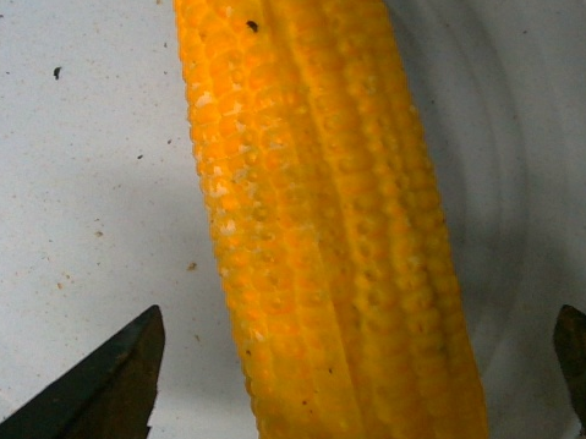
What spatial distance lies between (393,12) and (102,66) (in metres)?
0.079

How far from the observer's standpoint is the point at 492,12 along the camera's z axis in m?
0.109

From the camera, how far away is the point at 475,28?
0.113 metres

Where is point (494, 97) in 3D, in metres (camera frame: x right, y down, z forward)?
(0.049, -0.029, 0.115)

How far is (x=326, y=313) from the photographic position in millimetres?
84

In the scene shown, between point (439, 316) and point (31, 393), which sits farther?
point (31, 393)

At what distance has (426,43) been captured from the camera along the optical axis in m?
0.119

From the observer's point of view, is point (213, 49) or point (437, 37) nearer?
point (213, 49)

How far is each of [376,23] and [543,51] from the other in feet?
0.136

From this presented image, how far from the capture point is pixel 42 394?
0.247ft

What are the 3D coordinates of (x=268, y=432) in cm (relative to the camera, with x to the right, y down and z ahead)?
(-0.5, 4.1, 9.4)

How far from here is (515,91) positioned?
0.365 feet

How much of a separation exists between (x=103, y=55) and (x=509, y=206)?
0.114 metres

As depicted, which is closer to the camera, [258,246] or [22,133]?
[258,246]

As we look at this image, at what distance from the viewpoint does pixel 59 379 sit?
0.078 m

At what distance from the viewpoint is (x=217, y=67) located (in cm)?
8.8

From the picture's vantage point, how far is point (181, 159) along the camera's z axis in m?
0.133

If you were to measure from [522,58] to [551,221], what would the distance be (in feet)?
0.126

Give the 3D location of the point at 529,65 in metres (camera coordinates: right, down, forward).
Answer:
(0.053, -0.035, 0.107)

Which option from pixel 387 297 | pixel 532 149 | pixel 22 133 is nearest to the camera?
pixel 387 297

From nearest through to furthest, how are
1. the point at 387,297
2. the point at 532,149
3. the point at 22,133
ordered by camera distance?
the point at 387,297
the point at 532,149
the point at 22,133
